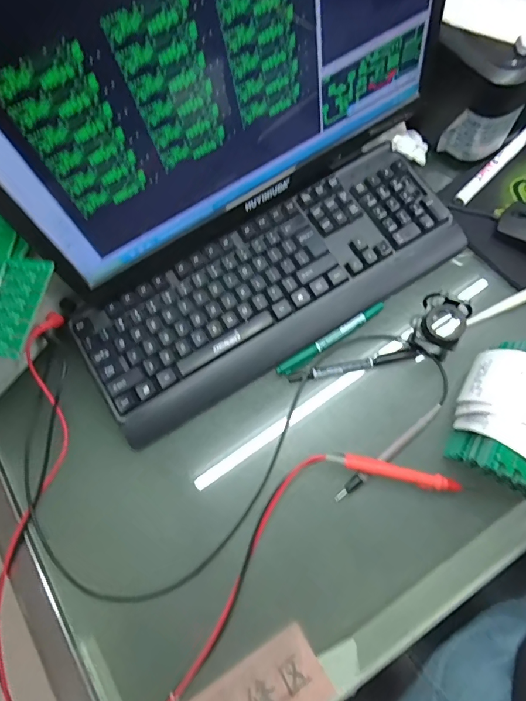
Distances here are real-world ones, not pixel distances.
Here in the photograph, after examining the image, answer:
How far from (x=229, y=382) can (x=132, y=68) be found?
28.7 cm

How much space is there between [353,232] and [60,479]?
417 mm

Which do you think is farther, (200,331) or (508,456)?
(200,331)

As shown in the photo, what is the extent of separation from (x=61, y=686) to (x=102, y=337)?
327mm

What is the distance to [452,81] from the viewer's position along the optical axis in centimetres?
46.5

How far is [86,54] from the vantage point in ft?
0.906

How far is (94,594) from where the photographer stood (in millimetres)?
398

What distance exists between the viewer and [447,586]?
0.424 meters

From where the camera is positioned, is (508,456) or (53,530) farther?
(53,530)

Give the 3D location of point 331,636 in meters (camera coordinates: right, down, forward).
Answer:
(0.062, 0.261, 0.381)

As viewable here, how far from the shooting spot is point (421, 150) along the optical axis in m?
0.532

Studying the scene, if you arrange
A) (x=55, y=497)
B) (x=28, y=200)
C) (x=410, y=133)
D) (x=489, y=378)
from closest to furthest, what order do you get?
(x=28, y=200)
(x=489, y=378)
(x=55, y=497)
(x=410, y=133)

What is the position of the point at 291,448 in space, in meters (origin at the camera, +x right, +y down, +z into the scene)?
(0.030, 0.100, 0.427)

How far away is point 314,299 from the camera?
45.6 cm

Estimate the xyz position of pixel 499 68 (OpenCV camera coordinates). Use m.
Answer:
(0.242, -0.288, 0.426)

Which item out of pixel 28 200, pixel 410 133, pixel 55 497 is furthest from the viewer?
pixel 410 133

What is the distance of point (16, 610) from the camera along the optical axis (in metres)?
0.398

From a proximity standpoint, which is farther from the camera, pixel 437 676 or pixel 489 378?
pixel 437 676

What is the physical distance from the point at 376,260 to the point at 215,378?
0.727ft

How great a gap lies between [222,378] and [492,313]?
1.007 ft

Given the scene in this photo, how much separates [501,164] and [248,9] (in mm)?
369

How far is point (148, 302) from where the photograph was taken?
45.3 cm

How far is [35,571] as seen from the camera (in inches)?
15.99
